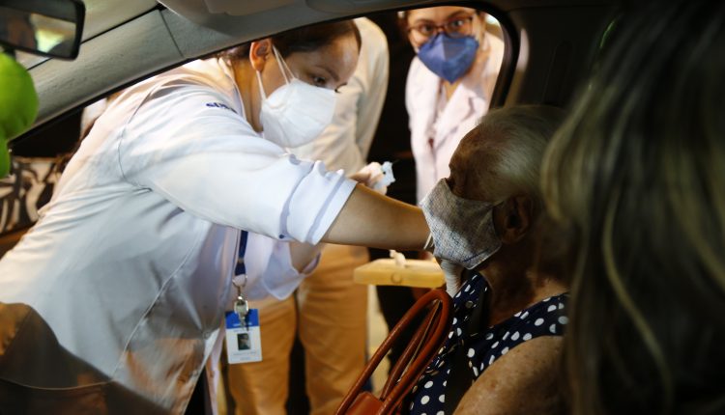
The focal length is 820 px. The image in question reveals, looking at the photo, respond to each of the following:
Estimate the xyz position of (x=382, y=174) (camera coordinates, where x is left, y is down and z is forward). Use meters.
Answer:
(-0.05, -0.08, 2.02)

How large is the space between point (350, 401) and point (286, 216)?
1.26 ft

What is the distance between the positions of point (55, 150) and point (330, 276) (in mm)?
1333

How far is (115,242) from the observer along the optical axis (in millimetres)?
1676

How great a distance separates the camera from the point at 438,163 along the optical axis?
3.18m

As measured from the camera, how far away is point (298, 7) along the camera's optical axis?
1.56m

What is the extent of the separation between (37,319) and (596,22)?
1280 mm

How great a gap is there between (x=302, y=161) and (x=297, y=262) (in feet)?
2.20

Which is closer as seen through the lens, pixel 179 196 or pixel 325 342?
pixel 179 196

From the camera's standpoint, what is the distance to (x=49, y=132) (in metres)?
2.34

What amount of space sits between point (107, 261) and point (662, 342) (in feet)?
4.14

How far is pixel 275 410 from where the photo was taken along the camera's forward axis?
134 inches

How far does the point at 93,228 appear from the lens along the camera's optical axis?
5.47 ft

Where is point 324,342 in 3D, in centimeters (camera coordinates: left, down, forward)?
(16, 57, 346)

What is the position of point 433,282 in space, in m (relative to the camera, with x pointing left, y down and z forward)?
(-0.20, 0.22, 2.37)

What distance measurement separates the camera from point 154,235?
1.68 meters

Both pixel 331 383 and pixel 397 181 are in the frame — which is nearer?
pixel 397 181

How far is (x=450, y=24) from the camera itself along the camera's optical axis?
296 centimetres

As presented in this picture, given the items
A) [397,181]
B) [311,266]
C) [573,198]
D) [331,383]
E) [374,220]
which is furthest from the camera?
[331,383]

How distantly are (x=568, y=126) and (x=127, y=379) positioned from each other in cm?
133

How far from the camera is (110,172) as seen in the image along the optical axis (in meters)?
1.63

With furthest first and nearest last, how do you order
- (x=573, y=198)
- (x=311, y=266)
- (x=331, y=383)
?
(x=331, y=383), (x=311, y=266), (x=573, y=198)

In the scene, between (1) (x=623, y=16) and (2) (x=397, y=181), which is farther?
(2) (x=397, y=181)
